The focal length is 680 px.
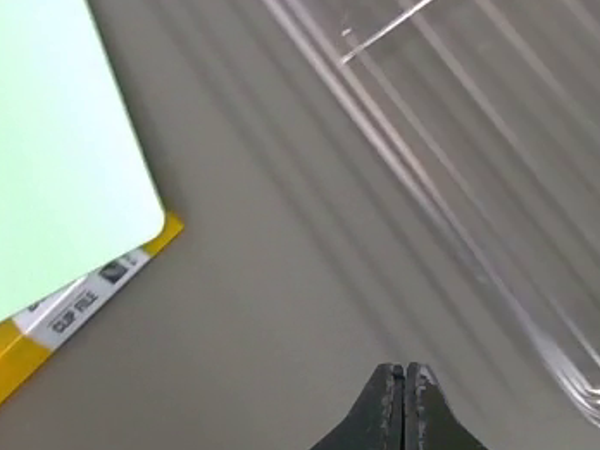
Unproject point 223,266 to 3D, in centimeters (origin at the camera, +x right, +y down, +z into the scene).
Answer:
(-3.8, 2.2, 35.0)

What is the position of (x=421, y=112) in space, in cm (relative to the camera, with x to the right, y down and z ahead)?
(6.0, -5.5, 33.5)

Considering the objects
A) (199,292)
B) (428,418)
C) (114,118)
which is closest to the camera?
(428,418)

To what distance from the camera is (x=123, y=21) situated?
1.343ft

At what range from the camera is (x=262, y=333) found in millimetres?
334

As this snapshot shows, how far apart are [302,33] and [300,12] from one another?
12 millimetres

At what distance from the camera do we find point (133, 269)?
1.180ft

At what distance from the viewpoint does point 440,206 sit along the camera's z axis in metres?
0.321

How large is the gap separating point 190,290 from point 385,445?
26.7 centimetres

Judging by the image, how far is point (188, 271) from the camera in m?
0.356

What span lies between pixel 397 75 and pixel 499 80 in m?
0.051

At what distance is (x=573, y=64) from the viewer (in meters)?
0.316

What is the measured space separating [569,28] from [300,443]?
0.782 ft

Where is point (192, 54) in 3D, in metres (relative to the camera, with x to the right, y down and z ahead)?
(-0.057, -0.092, 0.389)

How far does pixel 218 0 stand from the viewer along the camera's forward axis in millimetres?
392

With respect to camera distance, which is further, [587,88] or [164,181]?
[164,181]

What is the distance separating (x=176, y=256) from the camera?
360mm

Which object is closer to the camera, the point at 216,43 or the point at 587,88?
the point at 587,88

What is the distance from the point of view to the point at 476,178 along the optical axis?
31.8 cm

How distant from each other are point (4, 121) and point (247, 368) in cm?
19.8

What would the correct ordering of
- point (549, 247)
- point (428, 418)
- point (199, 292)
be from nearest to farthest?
point (428, 418), point (549, 247), point (199, 292)

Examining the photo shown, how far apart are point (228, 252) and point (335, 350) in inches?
3.00

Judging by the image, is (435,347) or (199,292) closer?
(435,347)
